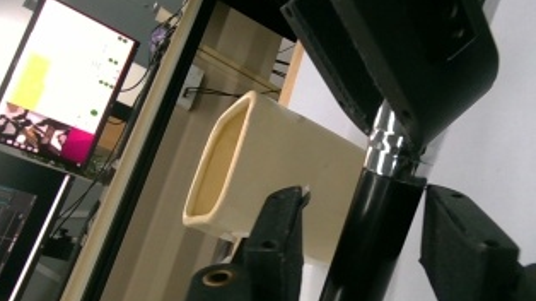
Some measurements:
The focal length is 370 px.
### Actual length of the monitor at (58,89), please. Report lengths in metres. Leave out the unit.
0.6

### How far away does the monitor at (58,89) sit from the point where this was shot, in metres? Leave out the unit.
1.5

